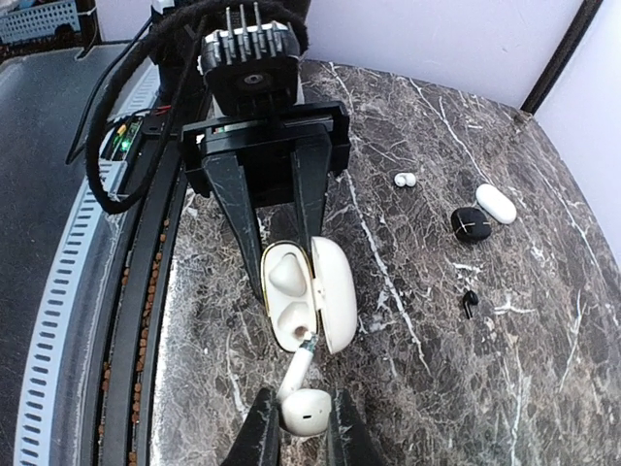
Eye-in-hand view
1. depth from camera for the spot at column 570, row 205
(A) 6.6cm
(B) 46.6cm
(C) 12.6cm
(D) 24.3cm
B
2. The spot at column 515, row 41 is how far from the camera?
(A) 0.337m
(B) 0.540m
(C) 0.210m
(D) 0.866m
B
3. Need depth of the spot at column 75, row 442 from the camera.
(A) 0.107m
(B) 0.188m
B
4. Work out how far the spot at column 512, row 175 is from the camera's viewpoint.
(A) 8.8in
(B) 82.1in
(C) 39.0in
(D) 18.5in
D
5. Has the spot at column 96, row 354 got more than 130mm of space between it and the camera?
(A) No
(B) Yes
B
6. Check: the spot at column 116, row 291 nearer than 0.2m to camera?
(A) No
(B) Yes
A
